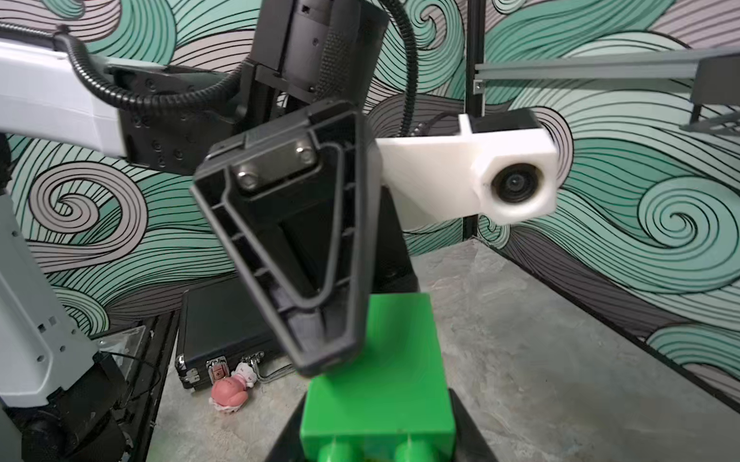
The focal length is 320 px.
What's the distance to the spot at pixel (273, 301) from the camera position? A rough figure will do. 80 mm.
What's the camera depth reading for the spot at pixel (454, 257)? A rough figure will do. 787 mm.
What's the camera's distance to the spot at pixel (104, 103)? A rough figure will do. 200 mm.
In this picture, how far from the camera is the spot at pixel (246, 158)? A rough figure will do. 110 mm.
